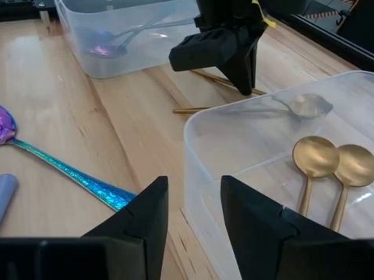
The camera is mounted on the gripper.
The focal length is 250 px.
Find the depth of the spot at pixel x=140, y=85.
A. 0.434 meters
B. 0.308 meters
B. 0.308 meters
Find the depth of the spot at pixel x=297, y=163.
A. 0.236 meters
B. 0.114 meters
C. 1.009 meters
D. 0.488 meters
A. 0.236 meters
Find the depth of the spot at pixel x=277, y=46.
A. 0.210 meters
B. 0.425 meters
B. 0.425 meters
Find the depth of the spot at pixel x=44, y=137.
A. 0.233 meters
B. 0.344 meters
A. 0.233 meters
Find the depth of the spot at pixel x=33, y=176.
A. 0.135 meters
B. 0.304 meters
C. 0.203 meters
C. 0.203 meters
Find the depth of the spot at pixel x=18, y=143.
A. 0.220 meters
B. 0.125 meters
A. 0.220 meters
